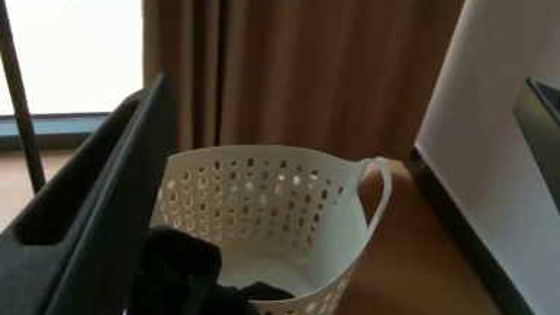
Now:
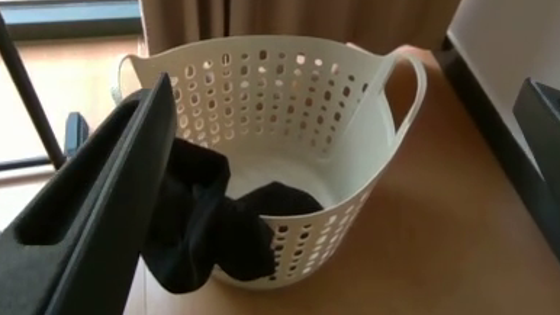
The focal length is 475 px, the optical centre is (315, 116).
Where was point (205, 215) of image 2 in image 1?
[198, 300]
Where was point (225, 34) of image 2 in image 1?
[216, 145]
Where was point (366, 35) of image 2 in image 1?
[343, 147]
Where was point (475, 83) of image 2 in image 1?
[442, 190]
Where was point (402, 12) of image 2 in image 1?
[374, 127]
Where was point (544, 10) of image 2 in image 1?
[494, 125]
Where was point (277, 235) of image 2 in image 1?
out of view
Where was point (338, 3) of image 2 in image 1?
[317, 119]
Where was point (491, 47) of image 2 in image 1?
[453, 157]
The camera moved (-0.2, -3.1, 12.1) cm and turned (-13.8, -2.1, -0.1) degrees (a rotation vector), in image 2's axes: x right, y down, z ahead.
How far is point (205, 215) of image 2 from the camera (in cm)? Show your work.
In image 1: (198, 300)
Lens distortion: small
Without the rotation = (198, 300) rotated by (13.8, 2.1, 0.1) degrees = (223, 176)
Shift in y = 176 - 215 = -39 px
Pixels from centre = 176 - 116 = 60 px
Depth = (focal length * move down - pixels from centre * move ahead) / shift = (475 * (-3.1) - 60 * 12.1) / (-39) = (-1472.5 - 726) / (-39) = -2198.5 / (-39) = 56.4 cm
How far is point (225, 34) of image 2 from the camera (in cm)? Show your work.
In image 1: (216, 145)
Lens distortion: small
Without the rotation = (216, 145) rotated by (13.8, 2.1, 0.1) degrees = (233, 30)
Shift in x = 233 - 225 = 8 px, too small to triangulate
Estimated depth ≈ 107.9 cm
